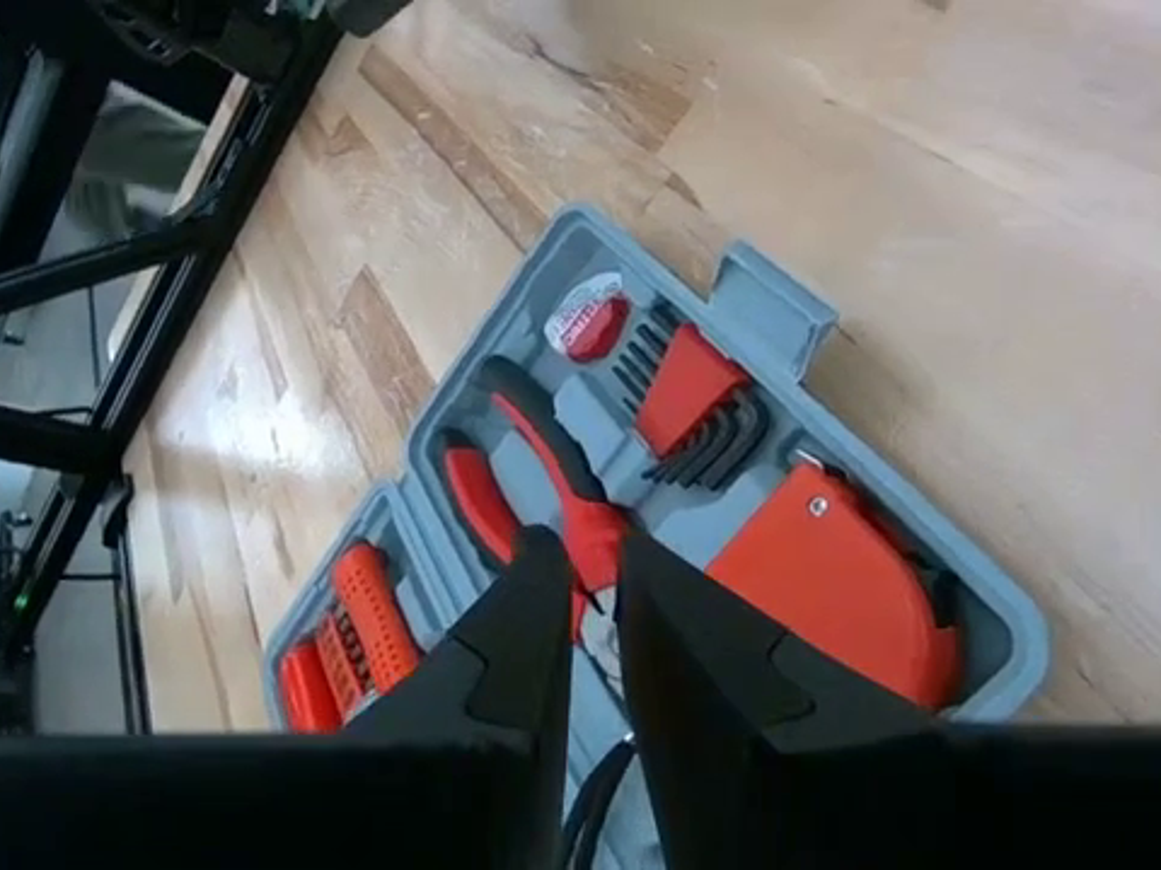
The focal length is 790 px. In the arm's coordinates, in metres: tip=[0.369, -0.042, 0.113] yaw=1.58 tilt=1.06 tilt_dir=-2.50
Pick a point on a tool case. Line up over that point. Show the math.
Tool case: at (763, 317)
Where the gripper would land: (883, 647)
Gap right in the image ≈ -0.015 m
Gap up in the image ≈ 0.087 m
Image right, in the arm's axes = (cos(yaw), sin(yaw)) = (cos(1.58), sin(1.58)) = (-0.009, 1.000)
Image up, in the arm's axes = (-sin(yaw), cos(yaw)) = (-1.000, -0.009)
Move = gap right × image right + gap up × image up = -0.015 × (-0.009, 1.000) + 0.087 × (-1.000, -0.009) = (-0.087, -0.016) m
Goal = tip + move = (0.369, -0.042) + (-0.087, -0.016) = (0.282, -0.058) m
Length of the move = √((-0.087)² + (-0.016)²) = 0.088 m
Lined up to begin with (within 0.02 m)? 0.088 ≥ 0.02, so no
